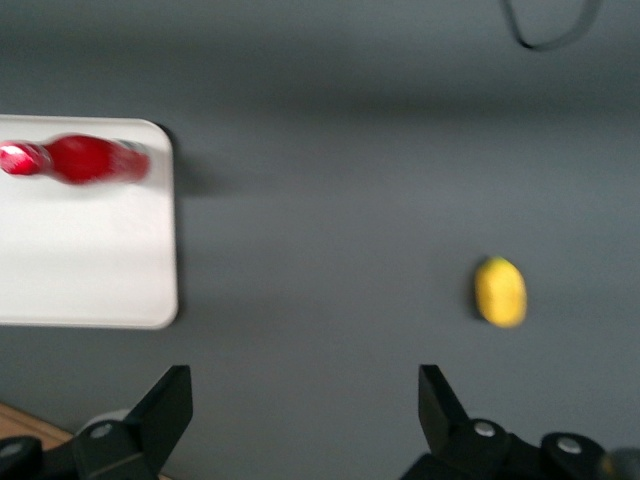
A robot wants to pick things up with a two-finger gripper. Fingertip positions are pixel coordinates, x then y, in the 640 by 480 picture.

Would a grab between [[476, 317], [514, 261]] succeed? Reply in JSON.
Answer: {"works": true}

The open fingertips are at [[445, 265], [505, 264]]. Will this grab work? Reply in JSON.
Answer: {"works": false, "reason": "finger_hits_object"}

